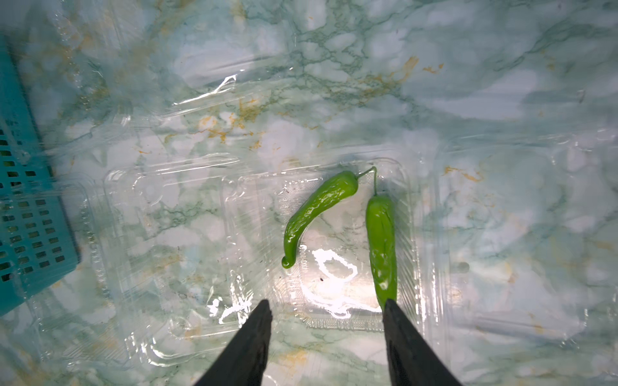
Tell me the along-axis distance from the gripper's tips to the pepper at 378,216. 7.3 cm from the fingertips.
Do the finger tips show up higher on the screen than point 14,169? No.
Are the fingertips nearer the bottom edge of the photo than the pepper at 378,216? Yes.
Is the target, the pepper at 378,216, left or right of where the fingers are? Right, as far as I can tell.
